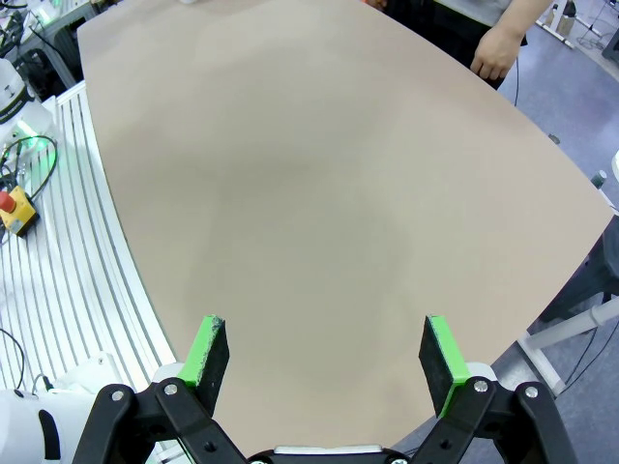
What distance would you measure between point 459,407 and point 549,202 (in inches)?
17.12

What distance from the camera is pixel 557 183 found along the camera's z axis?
0.408m

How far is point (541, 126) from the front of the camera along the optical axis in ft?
5.372

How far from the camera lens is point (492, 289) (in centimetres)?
35.1

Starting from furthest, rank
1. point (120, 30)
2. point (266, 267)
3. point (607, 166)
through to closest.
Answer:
point (607, 166) → point (120, 30) → point (266, 267)

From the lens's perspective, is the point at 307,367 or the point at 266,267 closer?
the point at 307,367

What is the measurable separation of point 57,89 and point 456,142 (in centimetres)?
248.6

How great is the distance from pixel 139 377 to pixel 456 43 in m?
0.995

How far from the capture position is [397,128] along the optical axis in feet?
1.496

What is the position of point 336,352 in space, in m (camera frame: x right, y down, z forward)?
(0.025, 0.111, 0.333)

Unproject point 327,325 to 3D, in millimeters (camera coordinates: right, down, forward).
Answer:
(17, 86, 345)

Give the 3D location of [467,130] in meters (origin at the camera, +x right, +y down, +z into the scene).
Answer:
(0.225, -0.157, 0.451)

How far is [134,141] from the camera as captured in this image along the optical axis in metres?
0.475

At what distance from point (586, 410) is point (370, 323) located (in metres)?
1.359

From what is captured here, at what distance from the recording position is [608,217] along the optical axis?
38.4 centimetres

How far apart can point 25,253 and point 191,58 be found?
53.5cm

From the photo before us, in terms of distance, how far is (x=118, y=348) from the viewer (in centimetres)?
48.2

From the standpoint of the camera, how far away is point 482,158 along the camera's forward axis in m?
0.429

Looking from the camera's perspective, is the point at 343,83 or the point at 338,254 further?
the point at 343,83

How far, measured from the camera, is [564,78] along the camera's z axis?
185.2 centimetres

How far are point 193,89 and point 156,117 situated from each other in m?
0.079

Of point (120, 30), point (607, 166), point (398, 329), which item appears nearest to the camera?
point (398, 329)

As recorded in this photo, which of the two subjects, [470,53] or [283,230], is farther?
[470,53]
